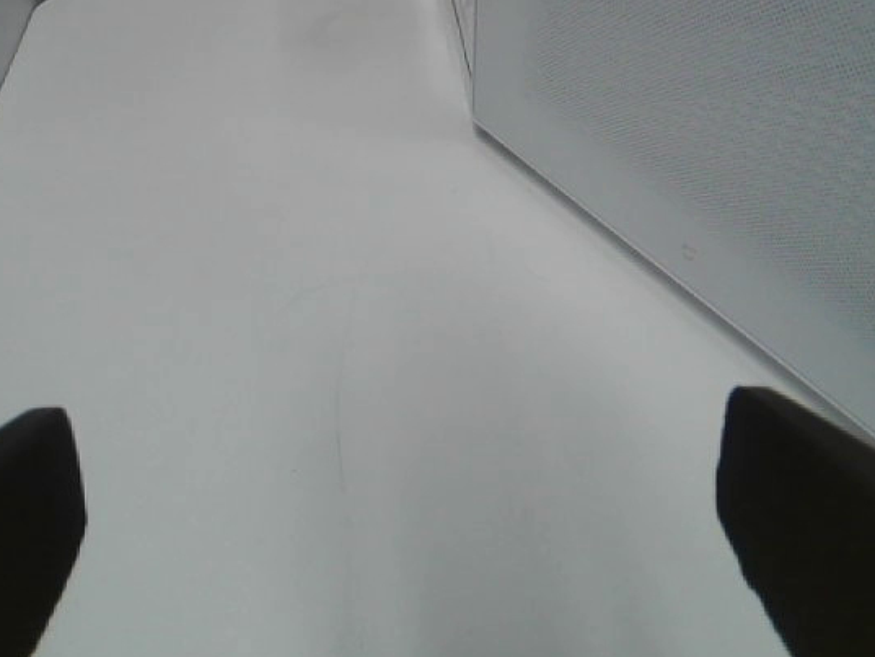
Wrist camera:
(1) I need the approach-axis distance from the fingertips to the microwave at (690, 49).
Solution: About 26.0cm.
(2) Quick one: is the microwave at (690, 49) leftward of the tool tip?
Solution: No.
